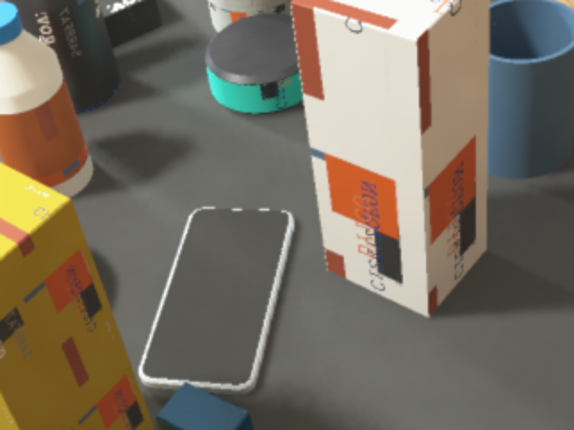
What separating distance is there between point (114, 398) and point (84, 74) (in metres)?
0.334

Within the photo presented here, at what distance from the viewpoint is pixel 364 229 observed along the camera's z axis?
24.69 inches

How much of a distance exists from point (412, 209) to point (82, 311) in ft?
0.627

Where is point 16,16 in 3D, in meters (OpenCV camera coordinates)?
(-0.172, -0.126, 0.683)

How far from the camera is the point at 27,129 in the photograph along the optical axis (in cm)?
71.2

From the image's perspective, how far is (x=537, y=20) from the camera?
708 millimetres

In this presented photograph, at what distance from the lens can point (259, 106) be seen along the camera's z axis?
789 millimetres

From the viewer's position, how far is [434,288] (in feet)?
2.078

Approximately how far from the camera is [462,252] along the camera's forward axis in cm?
64.8

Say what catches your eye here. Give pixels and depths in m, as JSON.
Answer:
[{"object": "block", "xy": [205, 429], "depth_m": 0.571}, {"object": "can", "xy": [61, 11], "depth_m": 0.765}, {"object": "bottle", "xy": [27, 102], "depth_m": 0.698}, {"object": "phone", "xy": [218, 302], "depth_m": 0.661}]

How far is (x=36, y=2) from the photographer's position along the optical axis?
75.6cm

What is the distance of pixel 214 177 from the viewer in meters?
0.756

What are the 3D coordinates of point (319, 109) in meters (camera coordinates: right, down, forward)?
(0.017, -0.056, 0.584)
